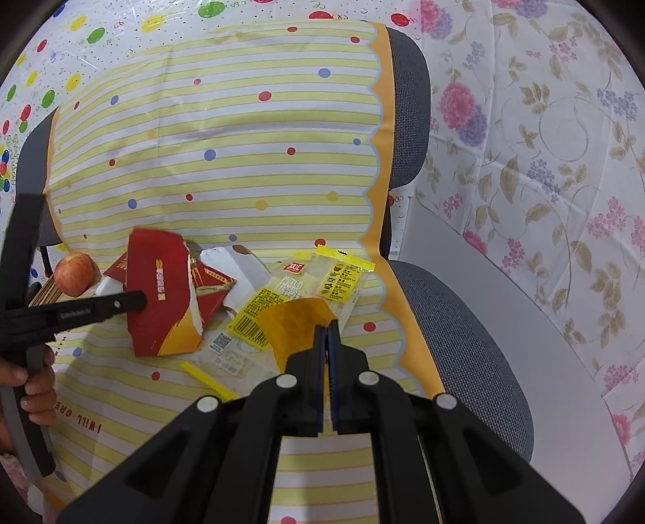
Query: Please tell me the depth of the spot at (372,197) as seen from the camera.
Result: The camera's distance to the spot at (372,197) comes out to 31.0 cm.
Query: How far from the camera would you say the spot at (316,163) is?
Result: From the lens, the spot at (316,163) is about 28.1 cm away.
Query: How far is the spot at (443,447) from where the picture was taken?
Result: In camera coordinates, the spot at (443,447) has a depth of 5.0 cm.
Query: How far from the camera would you say the spot at (407,208) is?
Result: The camera's distance to the spot at (407,208) comes out to 65.1 cm.
Query: At what distance from the camera does the spot at (283,457) appear?
Result: The distance between the lens and the spot at (283,457) is 13.6 cm.
Query: Camera-to-spot at (196,242) range?
Result: Along the camera's viewing axis, the spot at (196,242) is 32.1 cm out.
